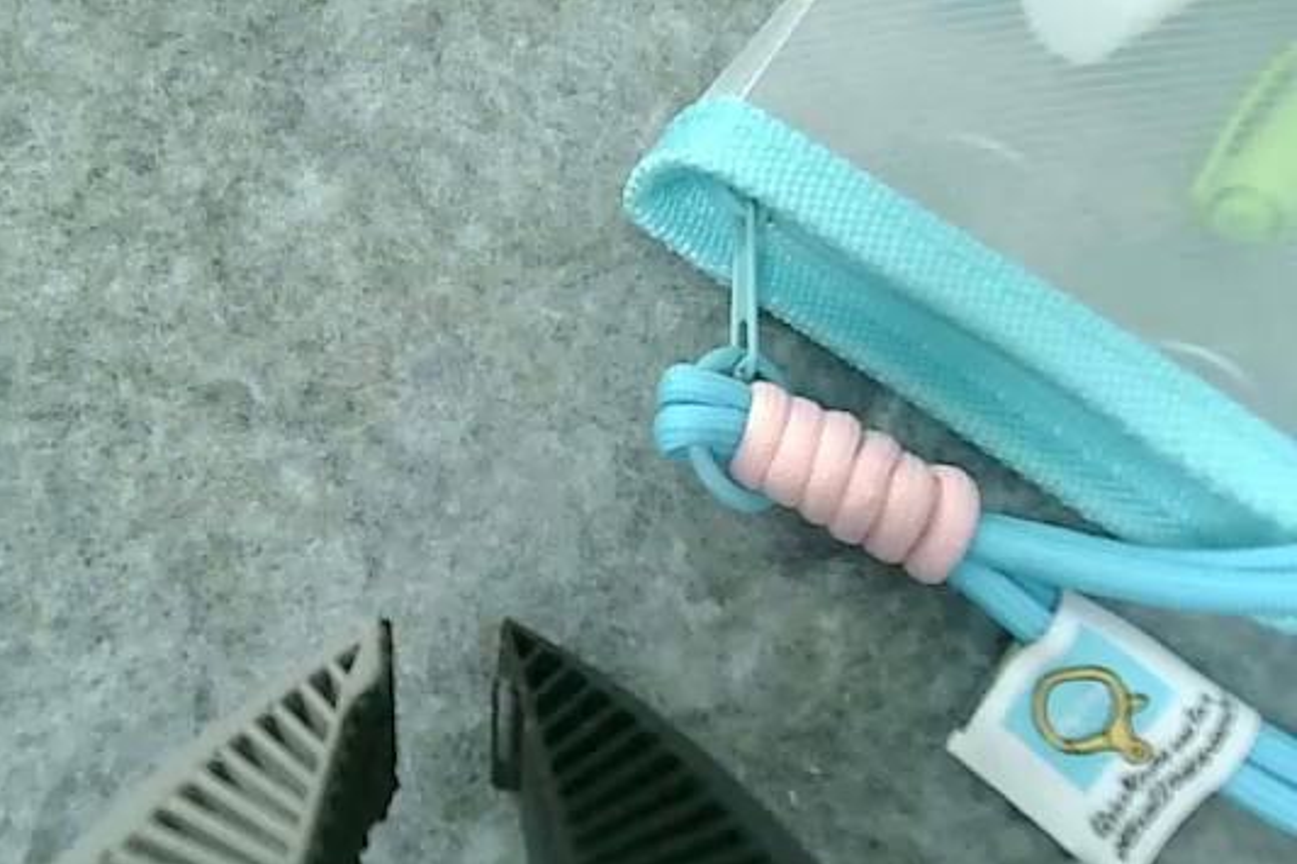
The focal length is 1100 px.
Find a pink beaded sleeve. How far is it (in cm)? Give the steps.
Position in the image: (857, 475)
Edges: (745, 428), (969, 540)
Size in pixels = sqrt((969 - 745)**2 + (540 - 428)**2) = 250 px
Physical size ~ 3.2 cm
Depth = focal length * physical size / size in pixels = 1100 * 3.2 / 250 = 14.1 cm
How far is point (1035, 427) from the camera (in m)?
0.151
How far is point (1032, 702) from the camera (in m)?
0.146
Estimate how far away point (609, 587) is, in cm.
15.4
